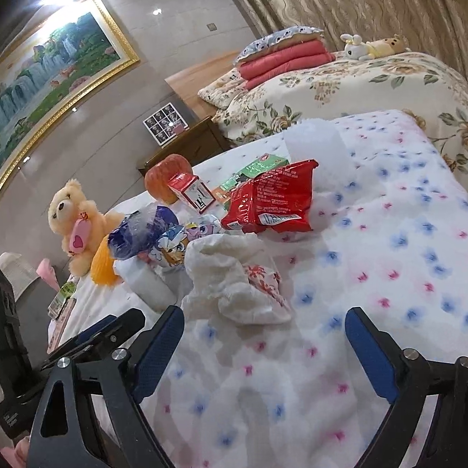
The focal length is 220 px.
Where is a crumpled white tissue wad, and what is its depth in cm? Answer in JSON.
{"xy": [230, 284], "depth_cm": 13.0}
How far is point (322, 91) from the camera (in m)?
0.729
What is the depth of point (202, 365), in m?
0.139
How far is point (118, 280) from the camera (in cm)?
28.4
